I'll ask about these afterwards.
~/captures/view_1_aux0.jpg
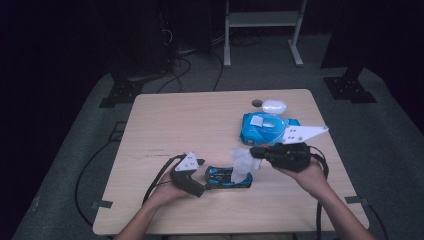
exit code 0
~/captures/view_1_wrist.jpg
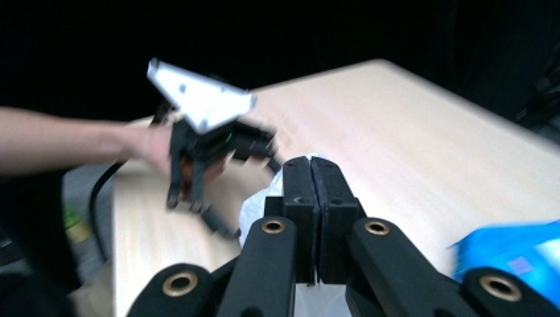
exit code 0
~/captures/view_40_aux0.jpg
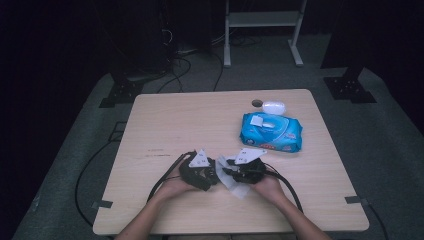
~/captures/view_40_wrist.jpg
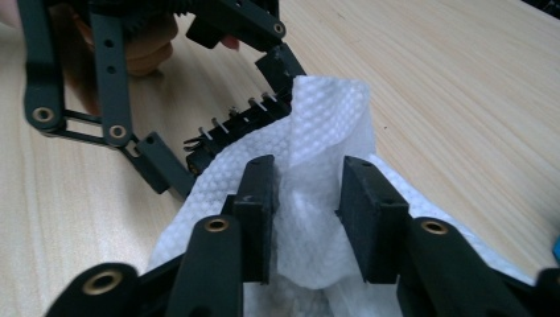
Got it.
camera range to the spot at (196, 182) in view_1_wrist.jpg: 27 cm
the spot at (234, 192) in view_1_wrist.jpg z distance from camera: 38 cm
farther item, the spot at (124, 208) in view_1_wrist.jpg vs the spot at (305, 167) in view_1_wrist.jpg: The spot at (124, 208) in view_1_wrist.jpg
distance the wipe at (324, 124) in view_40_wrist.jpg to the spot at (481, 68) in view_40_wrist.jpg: 24 cm
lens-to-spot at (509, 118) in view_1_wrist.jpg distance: 145 cm
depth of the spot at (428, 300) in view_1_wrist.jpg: 5 cm
